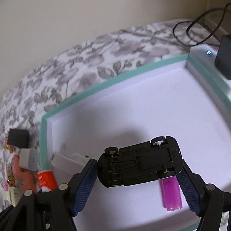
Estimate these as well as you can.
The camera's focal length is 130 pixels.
Where along the depth axis is the surface at column 81, row 89, counting from the camera? (Unit: cm)
Approximately 25.7 centimeters
Where along the depth axis is the pink cylinder at column 170, row 193, counting from the camera? (Unit: cm)
Approximately 11.8 centimeters
Where along the depth axis is the surface at column 133, row 159, counting from the camera? (Unit: cm)
Approximately 10.0 centimeters
Where along the depth axis is the surface at column 195, row 221, counting from the camera? (Unit: cm)
Approximately 9.4 centimeters
Where along the depth axis is the surface at column 40, row 101, counting from the camera? (Unit: cm)
Approximately 29.7 centimeters
